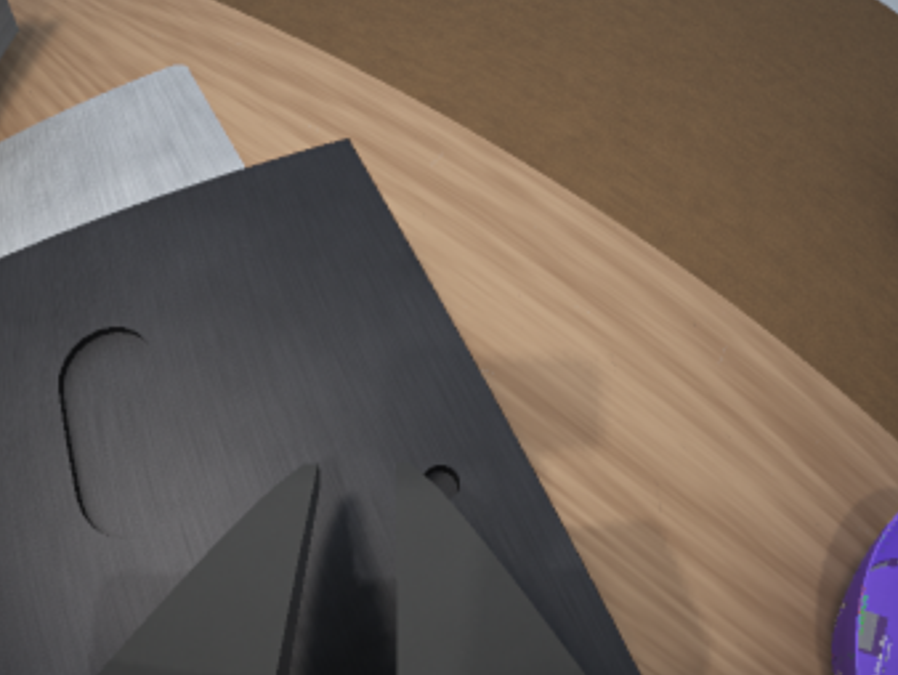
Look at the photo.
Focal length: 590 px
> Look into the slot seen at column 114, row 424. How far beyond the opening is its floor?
About 0.4 cm
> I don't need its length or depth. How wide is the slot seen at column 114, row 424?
About 3.3 cm
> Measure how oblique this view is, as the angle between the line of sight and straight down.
About 30°
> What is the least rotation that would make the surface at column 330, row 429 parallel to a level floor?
About 0°
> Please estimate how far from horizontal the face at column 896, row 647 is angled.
About 0°
